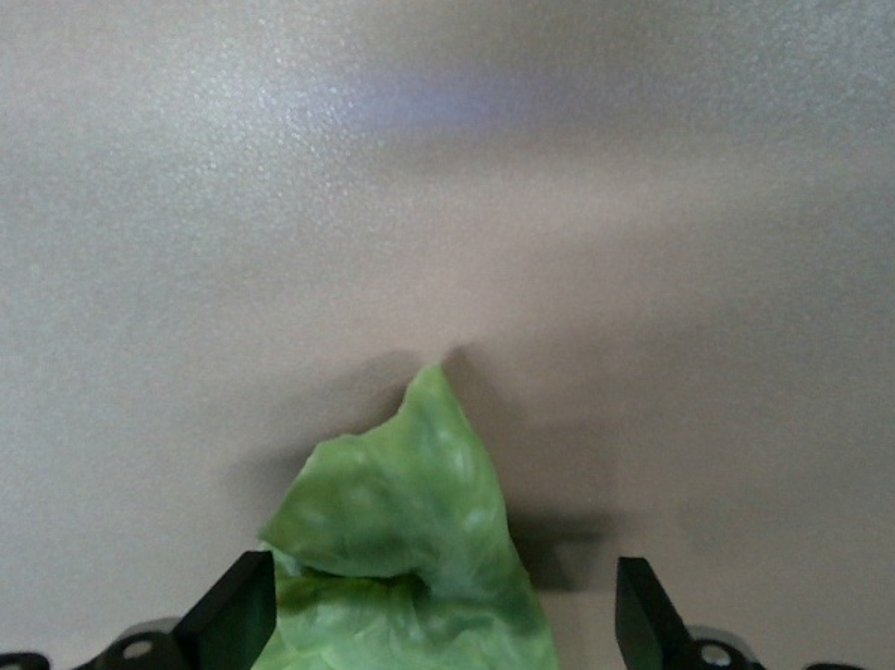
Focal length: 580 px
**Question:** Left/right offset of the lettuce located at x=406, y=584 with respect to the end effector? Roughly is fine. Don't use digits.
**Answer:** left one centimetre

